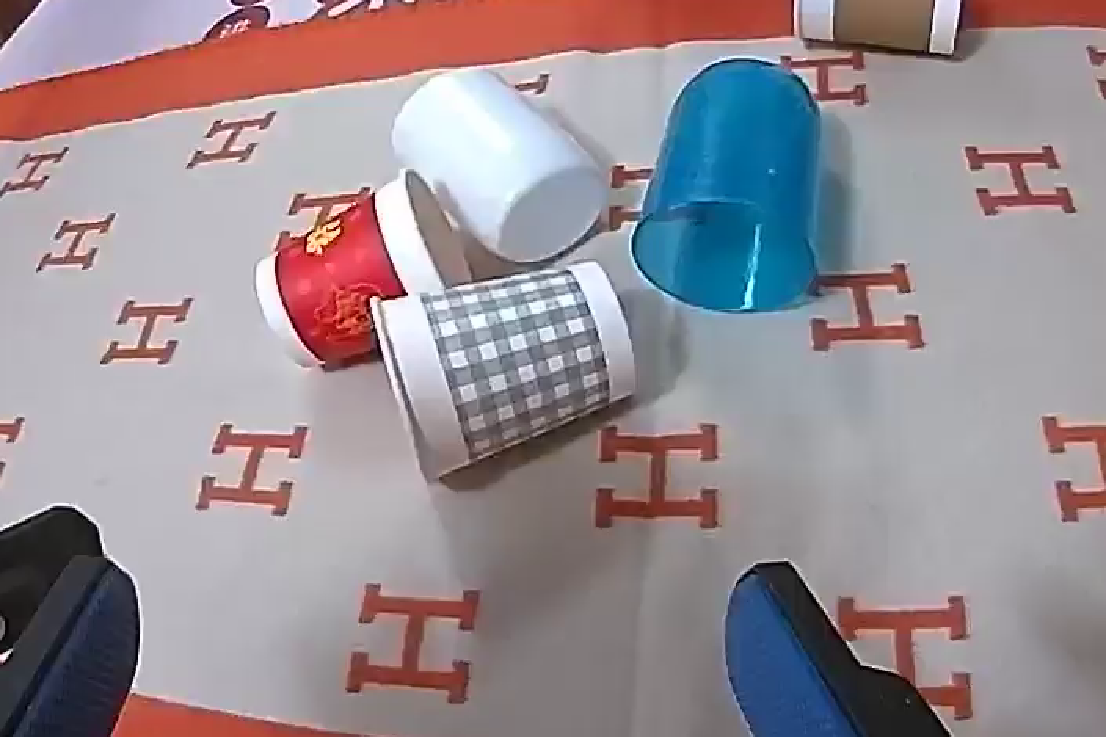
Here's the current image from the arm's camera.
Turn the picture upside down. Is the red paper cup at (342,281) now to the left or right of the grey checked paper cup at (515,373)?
right

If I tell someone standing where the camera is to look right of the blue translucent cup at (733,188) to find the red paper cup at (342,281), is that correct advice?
no

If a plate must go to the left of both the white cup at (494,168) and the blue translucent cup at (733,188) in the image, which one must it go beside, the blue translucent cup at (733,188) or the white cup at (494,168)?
the white cup

